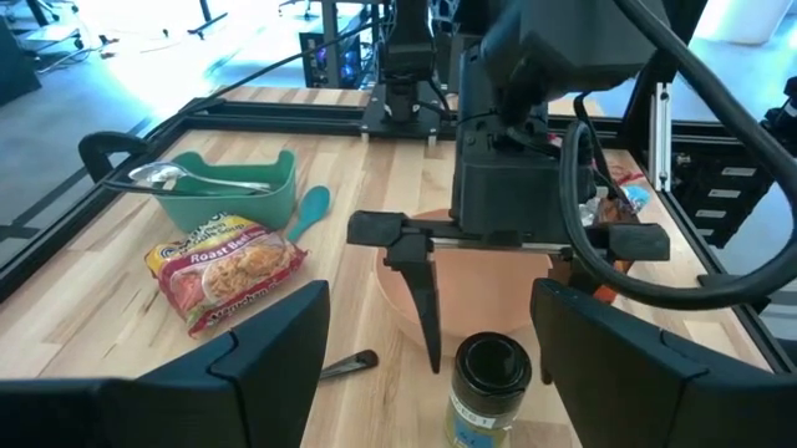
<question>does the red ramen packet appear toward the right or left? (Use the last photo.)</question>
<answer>left</answer>
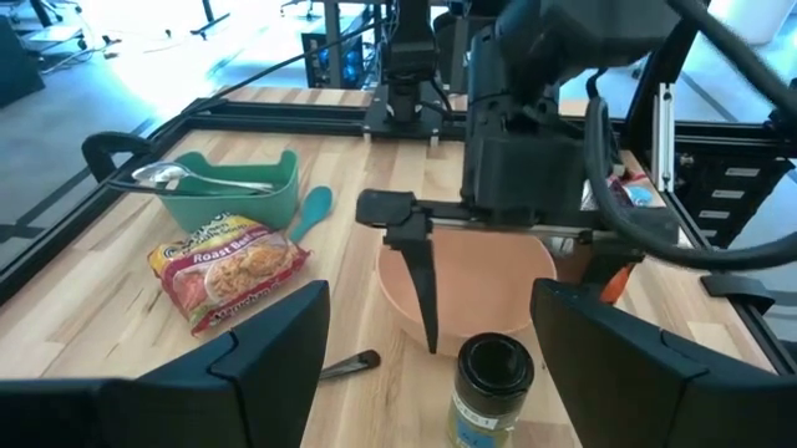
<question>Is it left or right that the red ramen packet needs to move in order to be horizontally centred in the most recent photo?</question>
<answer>right</answer>
